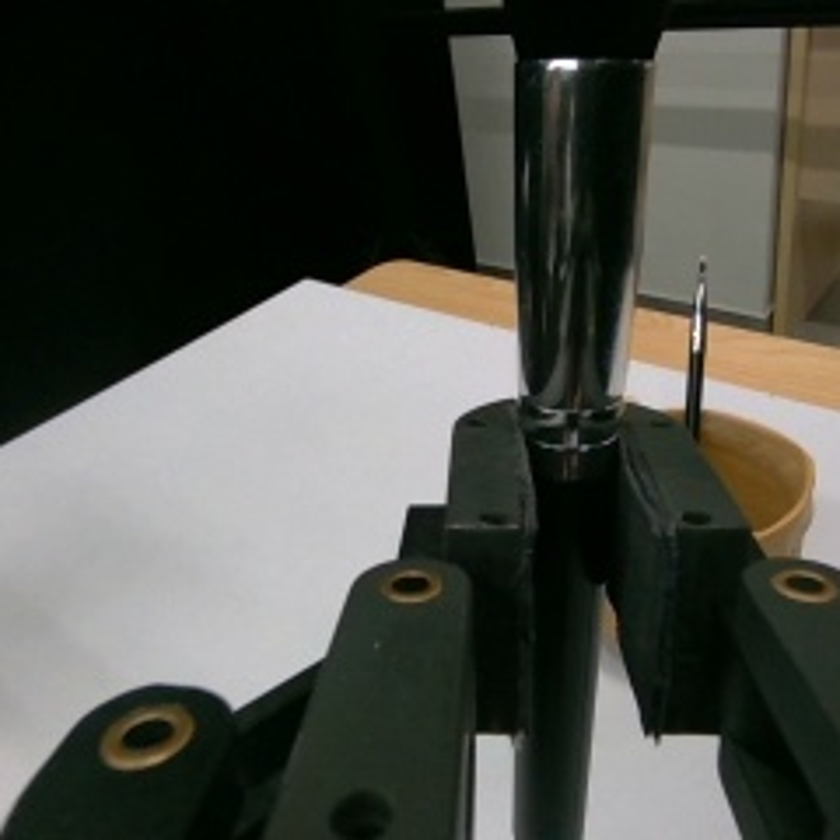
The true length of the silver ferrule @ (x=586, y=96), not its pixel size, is 4.0 cm.
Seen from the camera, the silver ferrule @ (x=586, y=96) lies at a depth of 6.5 cm.
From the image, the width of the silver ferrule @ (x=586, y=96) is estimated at 1.1 cm.
